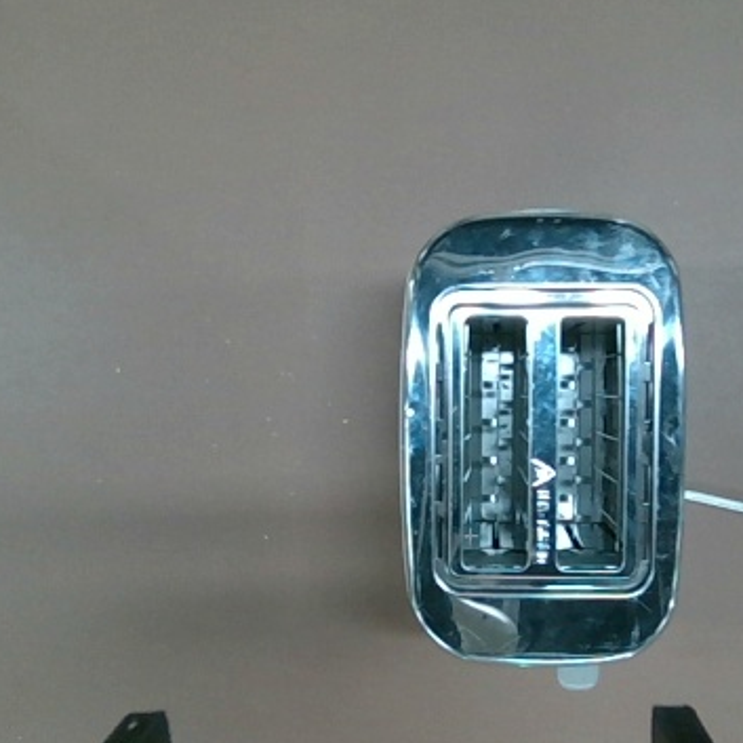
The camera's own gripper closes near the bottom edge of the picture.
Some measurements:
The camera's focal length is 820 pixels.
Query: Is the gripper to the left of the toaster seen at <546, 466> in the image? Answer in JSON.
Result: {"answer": true}
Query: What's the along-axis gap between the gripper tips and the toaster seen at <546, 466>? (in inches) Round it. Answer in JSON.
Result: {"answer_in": 11}
